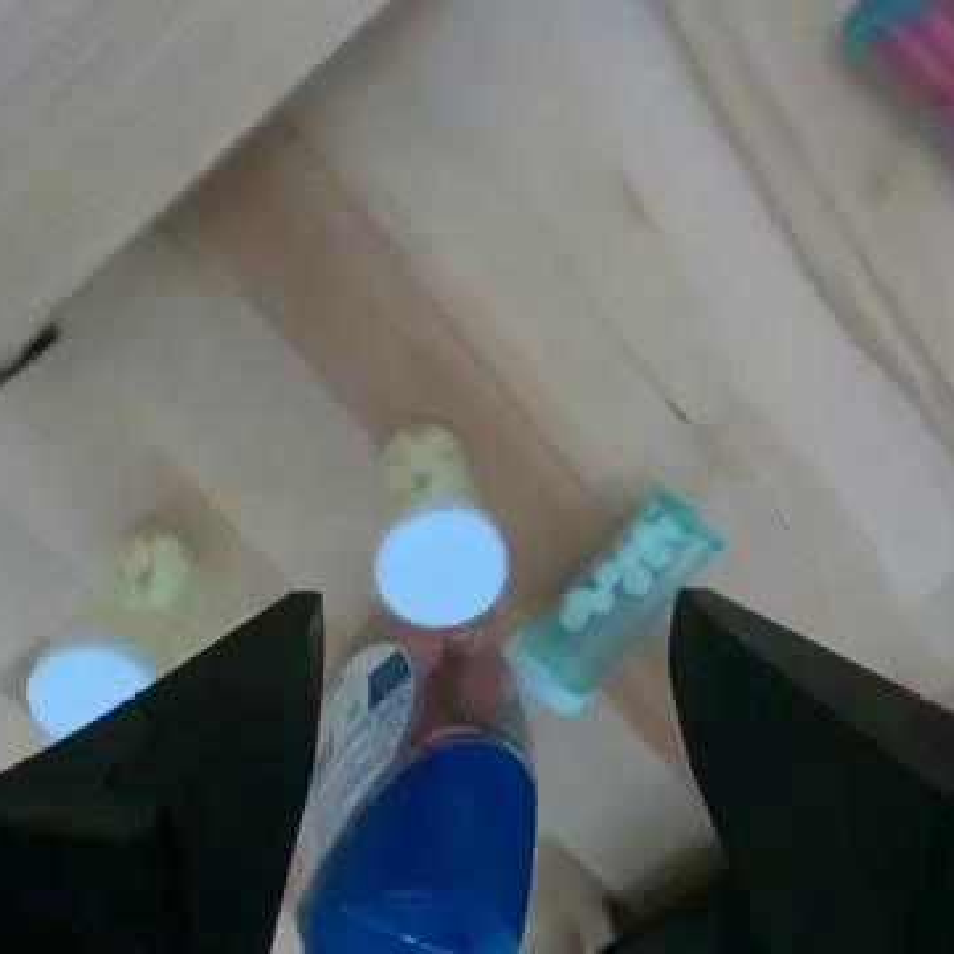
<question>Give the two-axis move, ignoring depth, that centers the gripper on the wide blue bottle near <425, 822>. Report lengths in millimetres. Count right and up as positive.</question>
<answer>(-10, -69)</answer>
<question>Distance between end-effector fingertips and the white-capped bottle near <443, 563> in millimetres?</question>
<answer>62</answer>
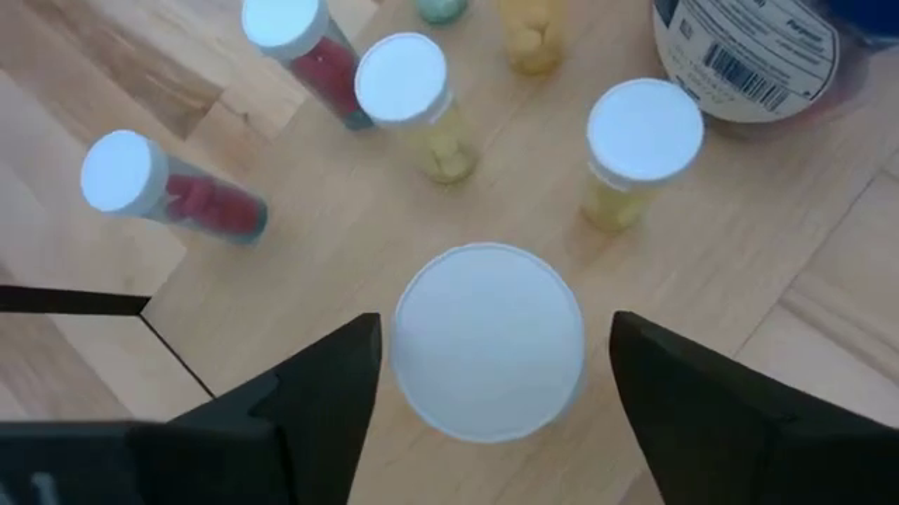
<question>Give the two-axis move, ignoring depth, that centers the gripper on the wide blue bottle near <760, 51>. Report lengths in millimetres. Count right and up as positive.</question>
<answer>(79, 65)</answer>
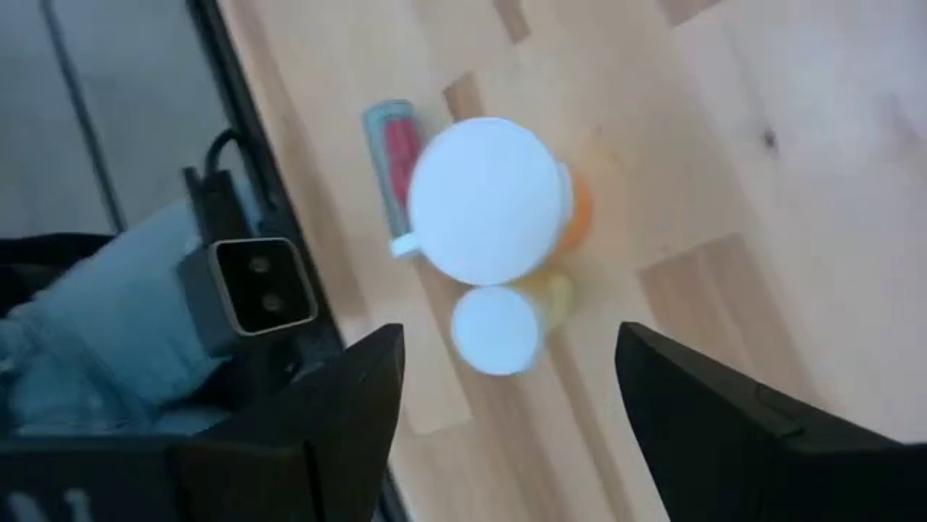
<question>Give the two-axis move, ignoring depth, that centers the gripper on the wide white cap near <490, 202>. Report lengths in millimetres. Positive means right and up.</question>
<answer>(-5, 26)</answer>
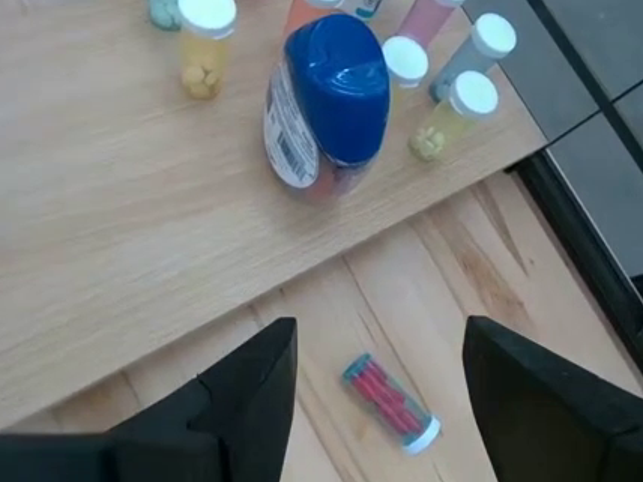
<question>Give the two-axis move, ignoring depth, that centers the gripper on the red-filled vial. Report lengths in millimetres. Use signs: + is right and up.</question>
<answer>(19, -131)</answer>
